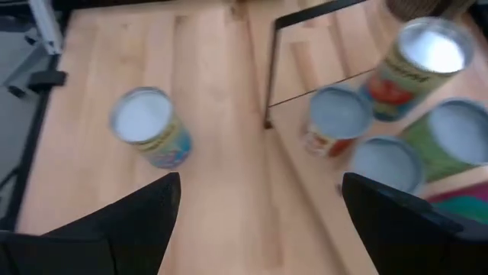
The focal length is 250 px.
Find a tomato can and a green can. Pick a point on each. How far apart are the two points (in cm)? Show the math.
Tomato can: at (339, 119), depth ≈ 25.9 cm
Green can: at (446, 136), depth ≈ 22.1 cm
Difference in the image plane ≈ 8.4 cm
Depth difference = 25.9 - 22.1 = 3.8 cm
Distance = √(difference in the image plane² + depth difference²) = √(8.4² + 3.8²) = 9.2 cm
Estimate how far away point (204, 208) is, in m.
0.317
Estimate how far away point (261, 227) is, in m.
0.307
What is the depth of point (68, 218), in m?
0.314
